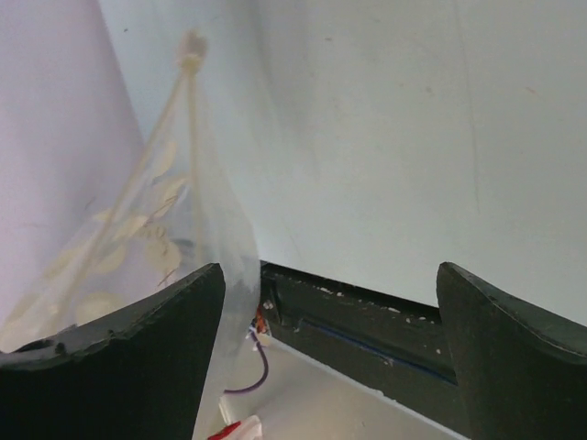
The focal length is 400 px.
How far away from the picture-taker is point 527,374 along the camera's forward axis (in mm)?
75

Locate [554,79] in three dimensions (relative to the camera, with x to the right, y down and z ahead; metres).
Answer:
(0.149, -0.081, 0.211)

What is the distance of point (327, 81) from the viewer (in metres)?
0.353

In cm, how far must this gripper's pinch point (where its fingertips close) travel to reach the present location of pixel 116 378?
8.7

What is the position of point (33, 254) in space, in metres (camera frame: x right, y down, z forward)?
(-0.457, 0.061, 0.740)

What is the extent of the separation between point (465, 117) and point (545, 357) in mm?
227

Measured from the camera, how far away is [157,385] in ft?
0.306

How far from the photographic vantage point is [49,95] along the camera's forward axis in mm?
737

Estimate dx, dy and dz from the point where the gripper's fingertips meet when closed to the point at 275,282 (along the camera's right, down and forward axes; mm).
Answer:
(-37, 69, 401)

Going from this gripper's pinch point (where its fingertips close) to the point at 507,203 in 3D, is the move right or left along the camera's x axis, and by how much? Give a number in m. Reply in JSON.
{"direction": "right", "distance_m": 0.133}

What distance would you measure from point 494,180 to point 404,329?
0.182 m

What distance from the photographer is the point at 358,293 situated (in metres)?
0.426

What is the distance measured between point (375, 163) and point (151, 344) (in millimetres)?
280

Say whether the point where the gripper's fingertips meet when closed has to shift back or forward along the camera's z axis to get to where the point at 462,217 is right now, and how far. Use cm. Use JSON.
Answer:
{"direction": "forward", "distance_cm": 14.0}

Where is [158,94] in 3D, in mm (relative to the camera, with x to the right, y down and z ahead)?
(-216, -202, 658)

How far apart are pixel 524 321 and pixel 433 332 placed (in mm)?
289

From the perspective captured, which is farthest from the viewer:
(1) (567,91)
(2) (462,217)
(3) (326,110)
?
(3) (326,110)

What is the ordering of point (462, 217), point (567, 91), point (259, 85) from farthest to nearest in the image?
1. point (259, 85)
2. point (462, 217)
3. point (567, 91)

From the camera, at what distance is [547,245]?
0.245 m

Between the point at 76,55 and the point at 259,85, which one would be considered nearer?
the point at 259,85

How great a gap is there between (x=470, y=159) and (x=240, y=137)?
307mm

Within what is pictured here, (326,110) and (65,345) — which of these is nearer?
(65,345)

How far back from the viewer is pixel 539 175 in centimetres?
23.4

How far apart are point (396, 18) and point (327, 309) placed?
1.053 ft

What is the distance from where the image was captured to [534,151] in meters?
0.232

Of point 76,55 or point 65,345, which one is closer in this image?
point 65,345

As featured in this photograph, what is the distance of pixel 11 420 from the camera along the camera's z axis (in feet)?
0.189
